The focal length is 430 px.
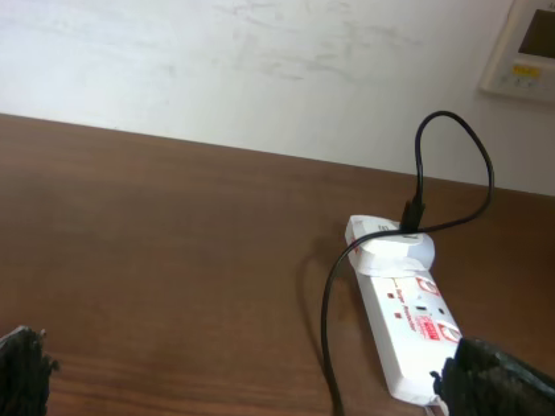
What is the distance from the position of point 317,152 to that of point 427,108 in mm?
166

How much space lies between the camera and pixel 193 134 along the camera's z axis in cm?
61.2

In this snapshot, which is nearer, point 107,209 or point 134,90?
point 107,209

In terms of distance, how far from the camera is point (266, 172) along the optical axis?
57.1cm

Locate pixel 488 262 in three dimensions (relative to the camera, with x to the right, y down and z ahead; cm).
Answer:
(23.3, 6.0, 49.1)

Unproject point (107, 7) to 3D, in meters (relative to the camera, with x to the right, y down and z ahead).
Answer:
(-0.214, -0.253, 0.519)

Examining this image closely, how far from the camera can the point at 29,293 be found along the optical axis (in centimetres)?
31.3

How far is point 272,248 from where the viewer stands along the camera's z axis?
42.7 cm

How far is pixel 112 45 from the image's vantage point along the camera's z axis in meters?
0.543

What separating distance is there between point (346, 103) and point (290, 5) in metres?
0.153

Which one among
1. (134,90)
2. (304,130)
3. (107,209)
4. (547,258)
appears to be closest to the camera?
(107,209)

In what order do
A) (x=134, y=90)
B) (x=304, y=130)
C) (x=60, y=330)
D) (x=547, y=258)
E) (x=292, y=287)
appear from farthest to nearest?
(x=304, y=130) > (x=134, y=90) > (x=547, y=258) > (x=292, y=287) > (x=60, y=330)

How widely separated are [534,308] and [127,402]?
0.382m

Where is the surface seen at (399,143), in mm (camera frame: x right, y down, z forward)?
(180, -96, 645)

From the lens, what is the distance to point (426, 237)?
38.2 cm

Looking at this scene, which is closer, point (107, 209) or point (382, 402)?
point (382, 402)

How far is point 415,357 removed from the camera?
0.305 meters

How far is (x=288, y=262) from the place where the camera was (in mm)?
413

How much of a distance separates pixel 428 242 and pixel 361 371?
12.9 cm

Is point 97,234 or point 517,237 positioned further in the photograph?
point 517,237

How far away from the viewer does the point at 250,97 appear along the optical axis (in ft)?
1.942

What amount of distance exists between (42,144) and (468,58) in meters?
0.572

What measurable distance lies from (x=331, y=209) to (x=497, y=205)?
275mm
